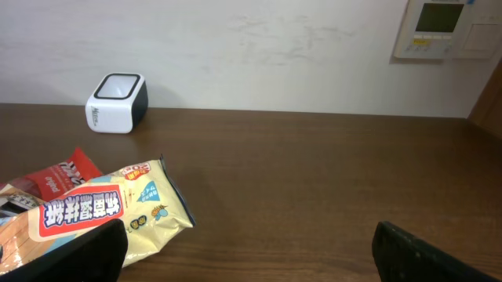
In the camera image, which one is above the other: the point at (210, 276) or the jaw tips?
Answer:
In the camera image, the jaw tips are above the point at (210, 276).
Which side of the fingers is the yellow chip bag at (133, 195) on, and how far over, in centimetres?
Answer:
Probably 13.3 cm to the left.
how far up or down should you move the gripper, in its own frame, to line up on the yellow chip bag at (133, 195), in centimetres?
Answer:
The gripper should go 10.7 cm down.
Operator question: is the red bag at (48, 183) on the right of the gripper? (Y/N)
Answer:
N
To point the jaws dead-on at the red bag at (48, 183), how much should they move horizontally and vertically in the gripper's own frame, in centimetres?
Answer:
The gripper should go 25.0 cm to the left and 10.8 cm down.
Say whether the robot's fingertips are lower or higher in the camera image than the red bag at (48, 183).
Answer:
In the camera image, the robot's fingertips appear lower than the red bag at (48, 183).
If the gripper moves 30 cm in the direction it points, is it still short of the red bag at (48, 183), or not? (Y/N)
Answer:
N
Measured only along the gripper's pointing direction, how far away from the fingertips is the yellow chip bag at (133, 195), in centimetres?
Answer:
16.5 cm or so.
